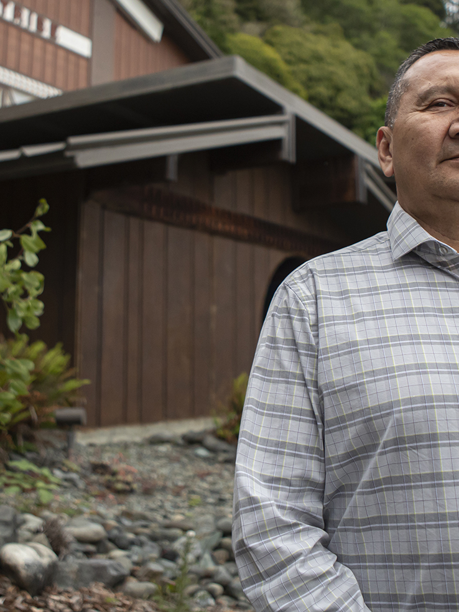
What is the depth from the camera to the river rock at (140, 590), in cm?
386.7
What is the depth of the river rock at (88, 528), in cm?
449.6
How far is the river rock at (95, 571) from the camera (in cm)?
392.2
